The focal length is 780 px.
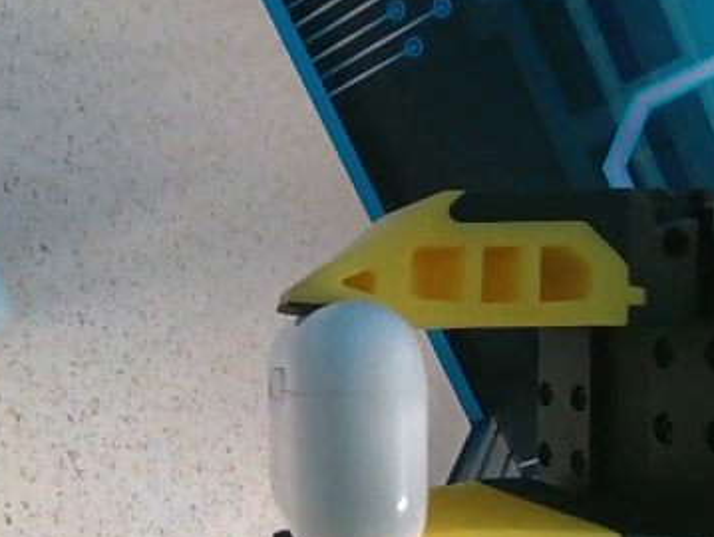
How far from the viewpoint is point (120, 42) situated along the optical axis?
1.598 ft

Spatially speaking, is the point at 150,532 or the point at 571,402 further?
the point at 150,532

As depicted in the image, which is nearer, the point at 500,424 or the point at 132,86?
the point at 132,86

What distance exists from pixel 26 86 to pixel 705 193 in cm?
34.1

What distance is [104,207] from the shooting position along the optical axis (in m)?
0.413

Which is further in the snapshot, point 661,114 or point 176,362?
point 661,114

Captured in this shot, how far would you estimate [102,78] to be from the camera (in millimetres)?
458

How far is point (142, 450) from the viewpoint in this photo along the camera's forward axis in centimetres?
36.3

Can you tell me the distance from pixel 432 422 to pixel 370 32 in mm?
369

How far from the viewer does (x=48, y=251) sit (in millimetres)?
366

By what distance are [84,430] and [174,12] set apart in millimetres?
336

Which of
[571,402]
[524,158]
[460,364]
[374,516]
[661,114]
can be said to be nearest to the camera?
[374,516]

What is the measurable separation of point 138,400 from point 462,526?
0.264m

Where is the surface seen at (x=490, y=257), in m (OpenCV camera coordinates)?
(0.026, -0.002, 0.150)

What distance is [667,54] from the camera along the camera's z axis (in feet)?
2.199

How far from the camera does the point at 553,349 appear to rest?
7.91 inches

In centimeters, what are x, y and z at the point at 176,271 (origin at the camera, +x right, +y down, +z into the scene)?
(-10.3, 0.2, 44.3)

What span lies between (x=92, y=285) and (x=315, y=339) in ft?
0.967

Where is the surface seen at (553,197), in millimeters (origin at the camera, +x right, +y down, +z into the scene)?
(37, -13, 147)

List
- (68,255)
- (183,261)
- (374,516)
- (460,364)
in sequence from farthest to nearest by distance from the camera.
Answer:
(460,364) → (183,261) → (68,255) → (374,516)

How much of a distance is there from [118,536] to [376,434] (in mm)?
263

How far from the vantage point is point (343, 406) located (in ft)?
0.359

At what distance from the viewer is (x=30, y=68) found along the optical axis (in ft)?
1.337
